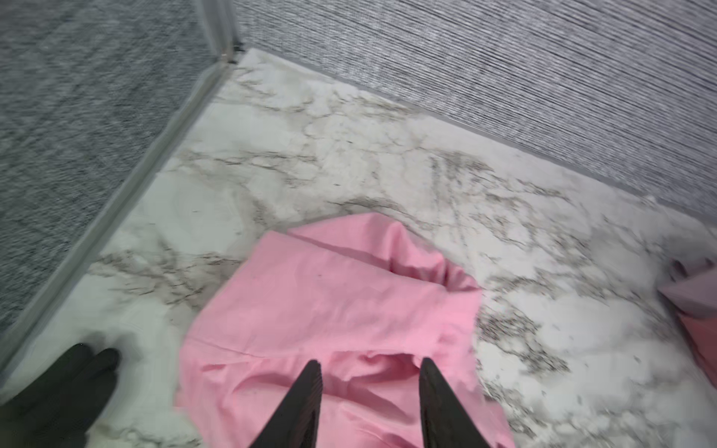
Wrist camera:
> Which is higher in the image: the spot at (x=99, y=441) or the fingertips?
The fingertips.
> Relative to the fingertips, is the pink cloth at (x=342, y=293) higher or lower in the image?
Higher.
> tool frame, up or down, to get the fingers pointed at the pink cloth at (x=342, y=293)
Down.
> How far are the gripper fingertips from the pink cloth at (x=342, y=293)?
About 158 millimetres.
